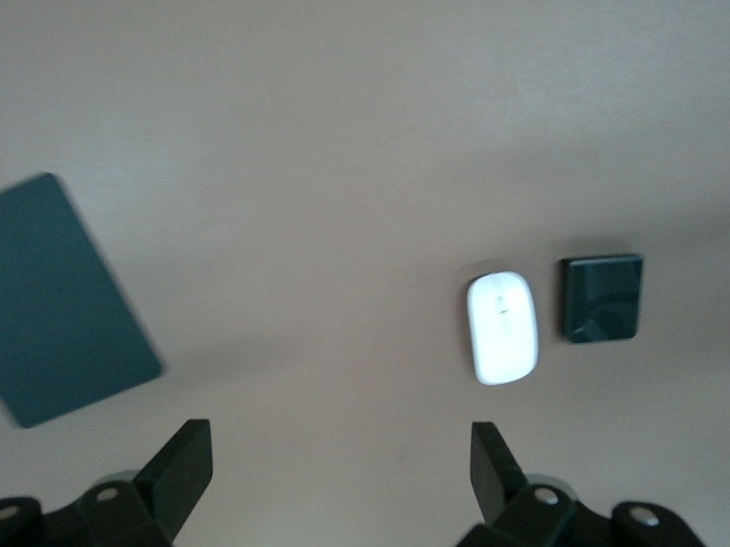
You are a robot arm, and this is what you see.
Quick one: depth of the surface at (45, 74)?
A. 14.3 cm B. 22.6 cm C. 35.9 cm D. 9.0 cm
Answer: C. 35.9 cm
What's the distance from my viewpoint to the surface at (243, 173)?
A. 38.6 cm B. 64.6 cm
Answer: A. 38.6 cm
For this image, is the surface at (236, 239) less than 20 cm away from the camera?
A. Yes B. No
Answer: B. No
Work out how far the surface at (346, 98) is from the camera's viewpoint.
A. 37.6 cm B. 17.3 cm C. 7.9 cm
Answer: A. 37.6 cm
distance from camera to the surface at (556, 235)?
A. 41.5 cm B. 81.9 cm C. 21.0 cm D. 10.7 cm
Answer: A. 41.5 cm
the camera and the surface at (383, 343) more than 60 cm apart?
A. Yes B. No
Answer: B. No
